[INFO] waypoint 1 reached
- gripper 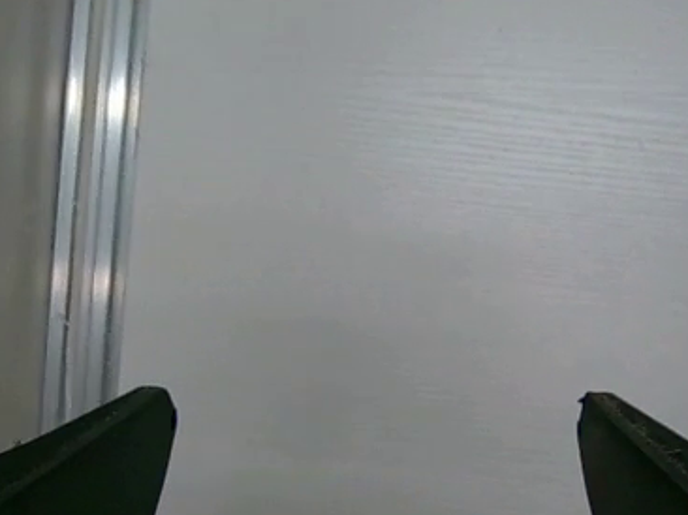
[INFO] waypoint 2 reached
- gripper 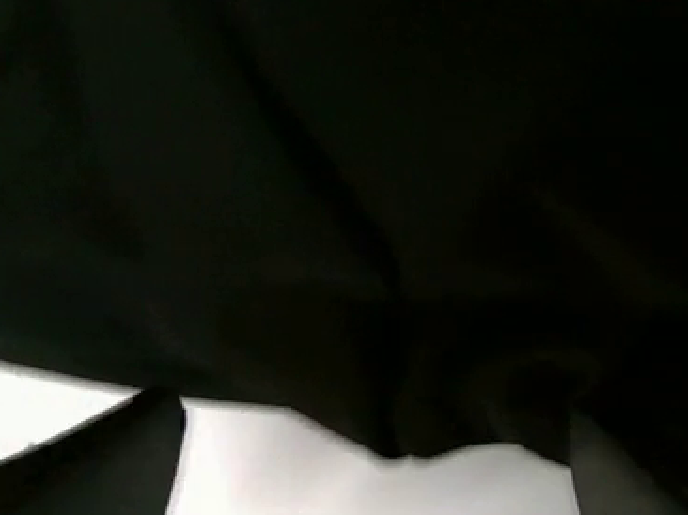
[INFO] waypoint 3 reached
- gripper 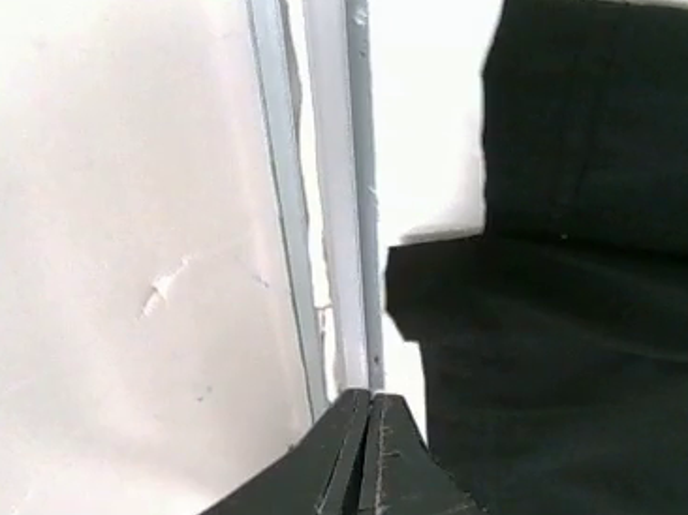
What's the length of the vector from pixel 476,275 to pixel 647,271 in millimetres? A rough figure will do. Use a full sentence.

Pixel 476,275 and pixel 647,271 are 45 mm apart.

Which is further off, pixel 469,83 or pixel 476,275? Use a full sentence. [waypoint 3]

Measured from the camera, the farther of pixel 469,83 and pixel 476,275 is pixel 476,275.

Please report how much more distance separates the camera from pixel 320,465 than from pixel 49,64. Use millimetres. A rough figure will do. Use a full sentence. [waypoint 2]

Subtracting the depth of pixel 49,64 from that of pixel 320,465 gives 52 mm.

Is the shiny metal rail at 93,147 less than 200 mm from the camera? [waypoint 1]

no

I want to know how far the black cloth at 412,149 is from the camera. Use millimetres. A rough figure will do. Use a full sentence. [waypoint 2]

Along the camera's viewing axis, the black cloth at 412,149 is 154 mm out.

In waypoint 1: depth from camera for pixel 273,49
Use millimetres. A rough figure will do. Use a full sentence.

The depth at pixel 273,49 is 405 mm.

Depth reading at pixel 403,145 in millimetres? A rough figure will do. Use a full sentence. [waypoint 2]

The distance between the camera and pixel 403,145 comes out to 154 mm.

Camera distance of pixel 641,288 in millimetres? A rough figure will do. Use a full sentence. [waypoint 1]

The z-distance from the camera to pixel 641,288 is 377 mm.

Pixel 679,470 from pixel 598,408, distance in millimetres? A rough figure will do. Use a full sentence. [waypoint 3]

The straight-line distance between pixel 679,470 and pixel 598,408 is 30 mm.

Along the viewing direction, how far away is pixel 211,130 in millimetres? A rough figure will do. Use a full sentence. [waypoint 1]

The z-distance from the camera to pixel 211,130 is 407 mm.

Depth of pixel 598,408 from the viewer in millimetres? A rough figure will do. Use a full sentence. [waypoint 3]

Pixel 598,408 has a depth from the camera of 210 mm.

